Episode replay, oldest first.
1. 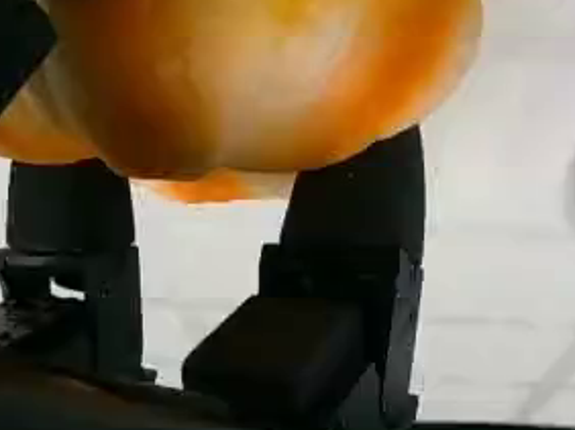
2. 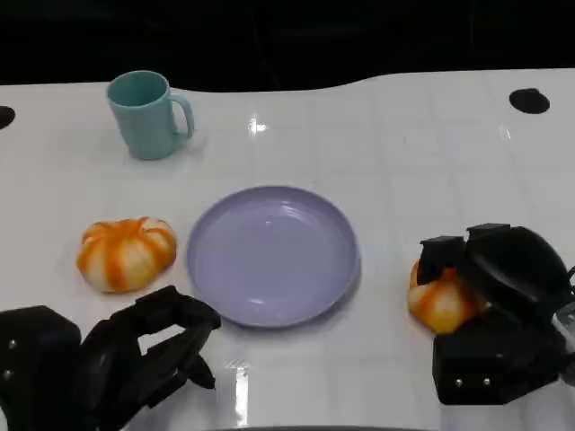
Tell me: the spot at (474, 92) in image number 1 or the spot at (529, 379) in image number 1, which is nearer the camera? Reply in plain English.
The spot at (474, 92) in image number 1 sits closer.
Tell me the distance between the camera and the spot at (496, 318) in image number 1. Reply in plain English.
12.8 inches.
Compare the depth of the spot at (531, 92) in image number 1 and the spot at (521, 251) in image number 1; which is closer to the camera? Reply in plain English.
Closer: the spot at (531, 92) in image number 1
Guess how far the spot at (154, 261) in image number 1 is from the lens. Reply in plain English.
Looks like 12.0 inches.
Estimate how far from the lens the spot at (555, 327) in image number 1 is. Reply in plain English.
The spot at (555, 327) in image number 1 sits about 13.0 inches away.
